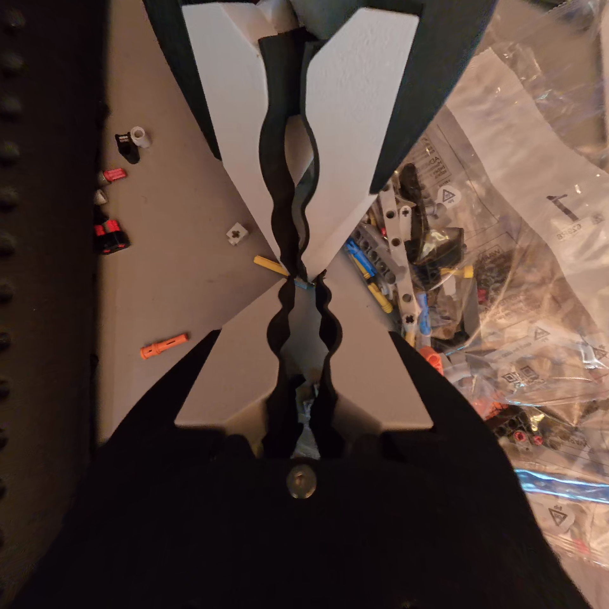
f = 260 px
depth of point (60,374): 0.124 m.
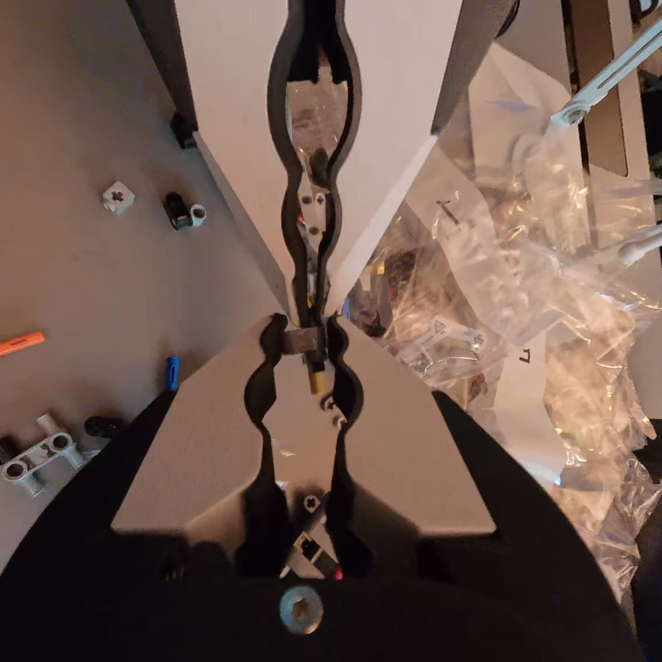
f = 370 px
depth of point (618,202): 0.400 m.
